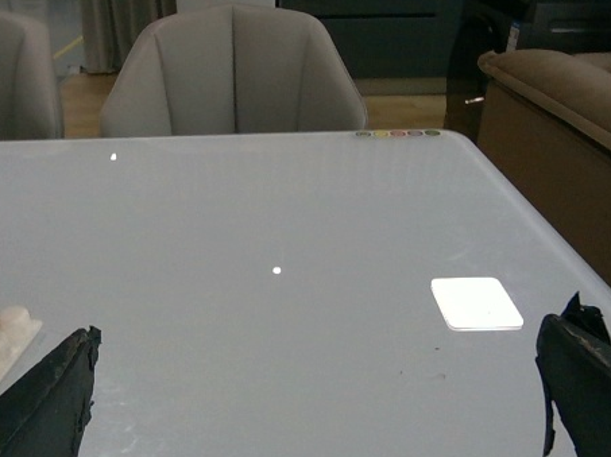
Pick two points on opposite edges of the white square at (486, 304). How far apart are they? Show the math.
True size: about 7.1 cm
Edge pixels: (439, 304), (513, 304)
Size in the image = 513 - 439 = 74 px
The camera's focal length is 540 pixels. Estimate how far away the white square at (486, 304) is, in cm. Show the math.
Distance from the camera = focal length * true size / size in the image = 540 * 7.1 / 74 = 51.8 cm
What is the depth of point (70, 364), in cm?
8.8
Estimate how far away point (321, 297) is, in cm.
52.5
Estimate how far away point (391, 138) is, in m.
0.866
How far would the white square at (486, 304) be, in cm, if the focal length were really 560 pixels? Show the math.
Distance from the camera = focal length * true size / size in the image = 560 * 7.1 / 74 = 53.7 cm
